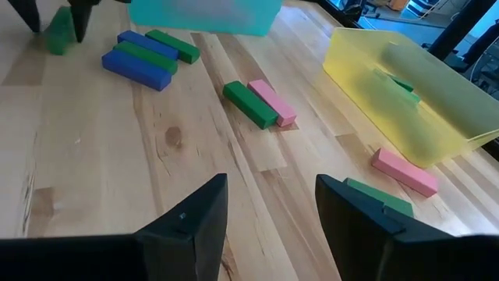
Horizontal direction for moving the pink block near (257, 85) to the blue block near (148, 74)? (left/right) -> Left
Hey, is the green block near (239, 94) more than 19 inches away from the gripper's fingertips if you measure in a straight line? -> No
